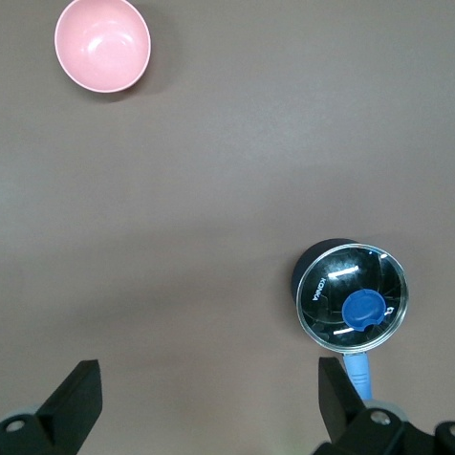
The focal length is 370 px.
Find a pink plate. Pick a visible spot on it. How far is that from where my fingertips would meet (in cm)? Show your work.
Where the fingertips would meet: at (210, 365), depth: about 16.4 cm
Pink plate: at (101, 35), depth: about 54.8 cm
Ahead = object depth - fingertip depth = 54.8 - 16.4 = 38.4 cm
Right of the fingertips: about -18.8 cm
Down from the fingertips: about -35.1 cm
Straight-line distance = sqrt(ahead^2 + right^2 + down^2) = sqrt(38.4^2 + (-18.8)^2 + (-35.1)^2) = 55.3 cm
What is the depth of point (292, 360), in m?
0.658
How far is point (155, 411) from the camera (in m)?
0.668
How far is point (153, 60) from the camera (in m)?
0.574
